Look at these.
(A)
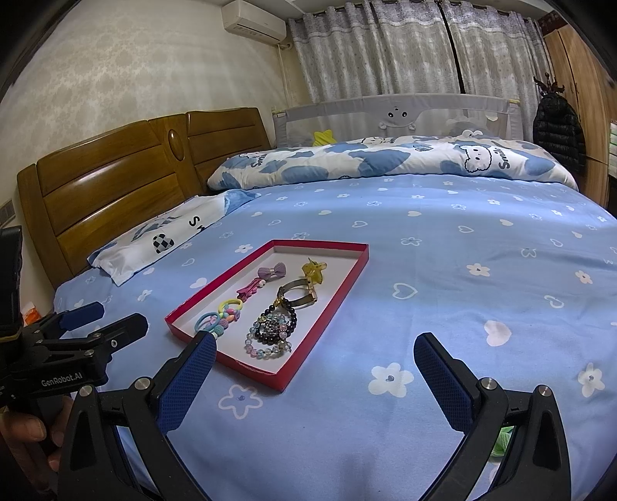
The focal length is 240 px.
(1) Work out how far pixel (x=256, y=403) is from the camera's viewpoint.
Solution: About 19.0 centimetres.
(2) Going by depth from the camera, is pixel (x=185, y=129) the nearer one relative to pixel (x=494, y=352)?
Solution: Nope.
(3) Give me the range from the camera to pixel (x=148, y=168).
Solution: About 85.6 centimetres.
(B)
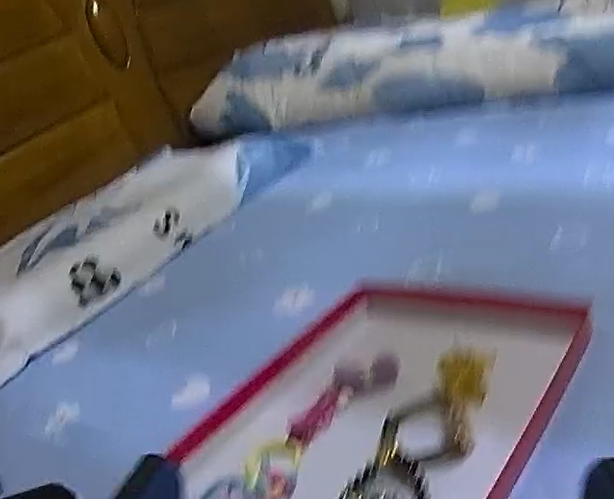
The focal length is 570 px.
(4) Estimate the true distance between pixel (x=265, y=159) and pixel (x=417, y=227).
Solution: About 41.3 centimetres.
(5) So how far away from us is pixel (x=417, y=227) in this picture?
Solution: About 62.3 centimetres.
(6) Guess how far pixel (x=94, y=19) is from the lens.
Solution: About 114.0 centimetres.
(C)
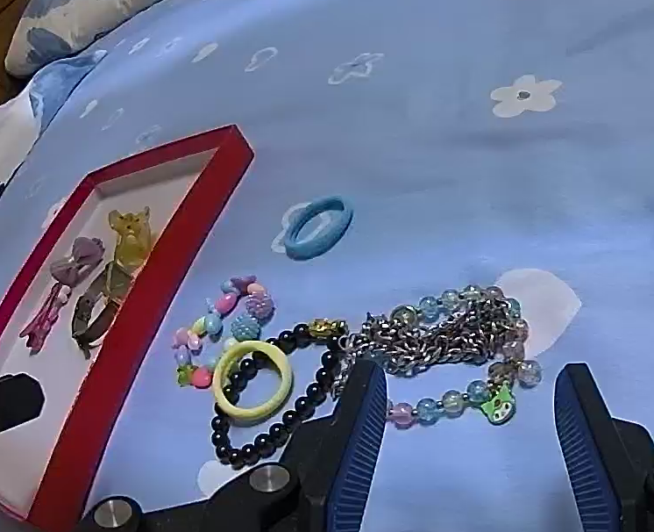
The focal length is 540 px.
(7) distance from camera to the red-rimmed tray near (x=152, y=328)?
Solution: About 29.4 centimetres.
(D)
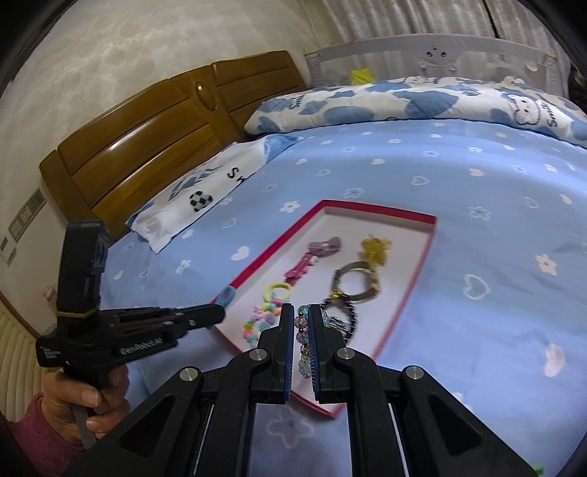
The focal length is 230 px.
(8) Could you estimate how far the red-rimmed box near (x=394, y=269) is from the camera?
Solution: About 26.3 centimetres.
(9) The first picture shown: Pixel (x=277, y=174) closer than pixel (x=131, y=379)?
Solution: Nope.
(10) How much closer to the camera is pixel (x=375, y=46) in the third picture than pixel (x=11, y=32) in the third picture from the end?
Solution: 61.0 centimetres.
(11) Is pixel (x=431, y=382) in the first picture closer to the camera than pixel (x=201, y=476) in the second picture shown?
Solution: Yep.
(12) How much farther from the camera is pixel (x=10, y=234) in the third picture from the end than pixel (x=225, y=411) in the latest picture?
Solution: 94.7 centimetres.
